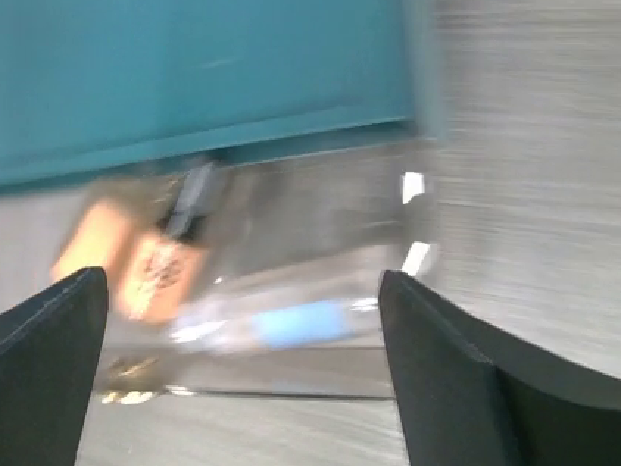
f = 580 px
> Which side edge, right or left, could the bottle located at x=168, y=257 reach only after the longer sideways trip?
right
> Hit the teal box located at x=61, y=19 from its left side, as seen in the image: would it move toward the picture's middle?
yes
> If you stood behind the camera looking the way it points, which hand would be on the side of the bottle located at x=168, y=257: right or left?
left
